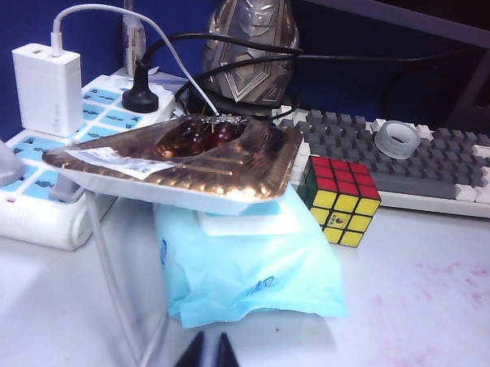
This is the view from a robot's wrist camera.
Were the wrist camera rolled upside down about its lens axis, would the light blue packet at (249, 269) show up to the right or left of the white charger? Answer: left
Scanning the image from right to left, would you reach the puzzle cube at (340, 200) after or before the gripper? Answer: before
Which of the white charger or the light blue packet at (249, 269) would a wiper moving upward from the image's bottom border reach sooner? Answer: the light blue packet
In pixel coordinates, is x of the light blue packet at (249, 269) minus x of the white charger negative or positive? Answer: positive
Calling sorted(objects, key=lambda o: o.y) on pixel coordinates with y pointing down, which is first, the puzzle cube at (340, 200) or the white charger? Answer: the white charger
